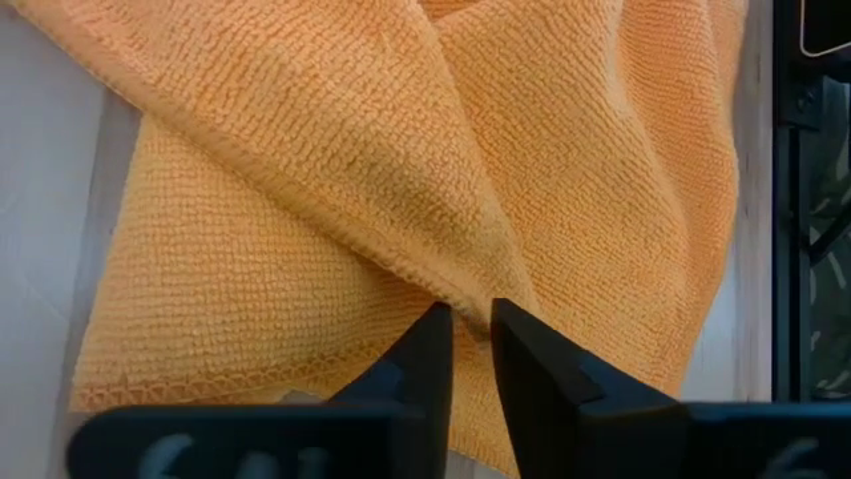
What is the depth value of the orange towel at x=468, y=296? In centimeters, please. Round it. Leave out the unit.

11

